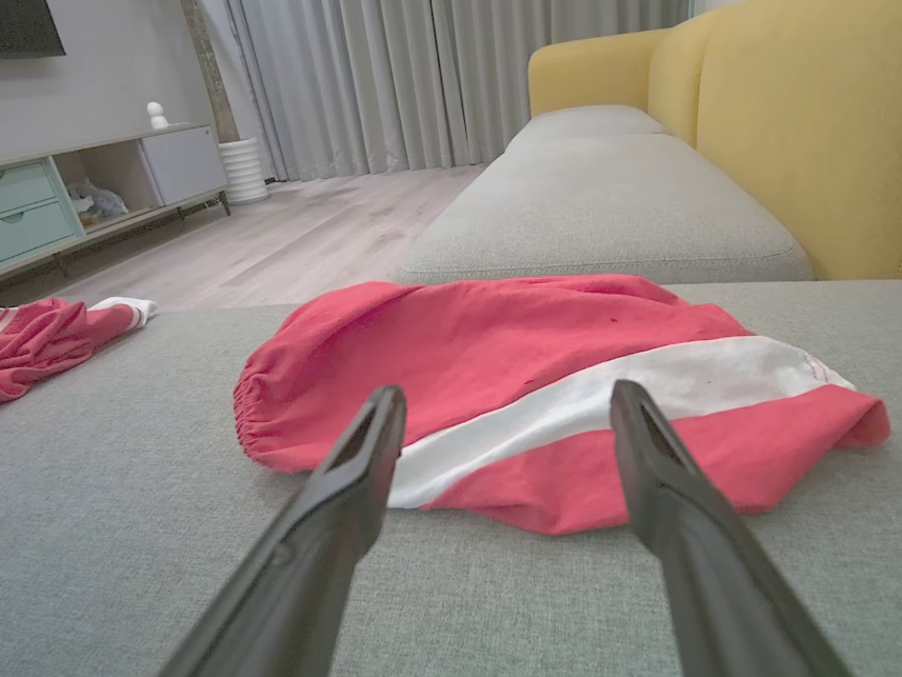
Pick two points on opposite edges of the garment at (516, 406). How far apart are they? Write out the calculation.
Real size: about 29.7 cm
Endpoints: (236, 416), (866, 395)
Apparent size = sqrt((866 - 236)^2 + (416 - 395)^2) = 630 px
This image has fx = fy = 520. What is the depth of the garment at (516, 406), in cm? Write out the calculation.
Depth = focal length * real size / apparent size = 520 * 29.7 / 630 = 24.5 cm
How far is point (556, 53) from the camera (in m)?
2.710
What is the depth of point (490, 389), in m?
0.248
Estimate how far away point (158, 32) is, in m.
2.828
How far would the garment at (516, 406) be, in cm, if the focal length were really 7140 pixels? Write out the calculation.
Depth = focal length * real size / apparent size = 7140 * 29.7 / 630 = 336.6 cm
